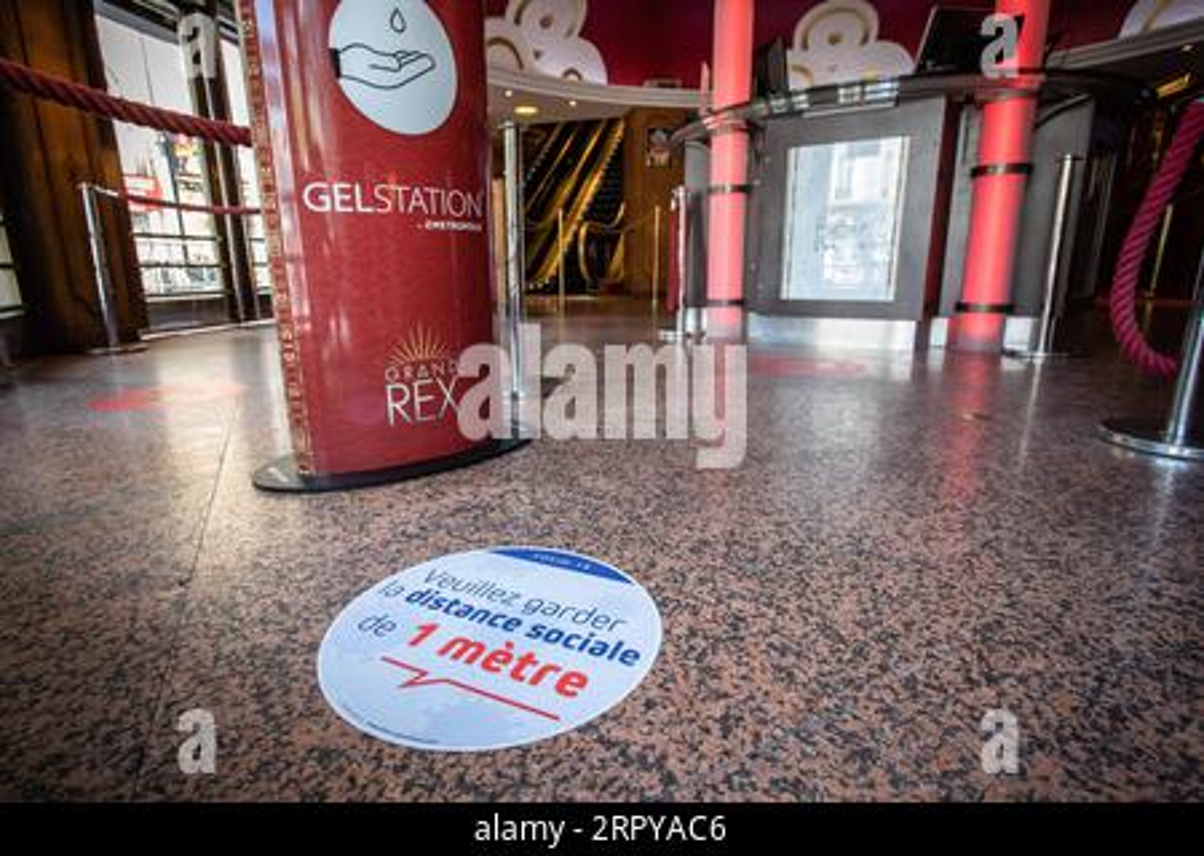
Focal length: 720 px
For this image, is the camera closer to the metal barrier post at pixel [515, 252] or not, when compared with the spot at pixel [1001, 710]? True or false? false
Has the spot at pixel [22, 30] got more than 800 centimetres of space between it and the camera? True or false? false
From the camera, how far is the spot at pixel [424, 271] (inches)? around 67.3 inches
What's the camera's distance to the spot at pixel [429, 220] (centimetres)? around 169.3 centimetres
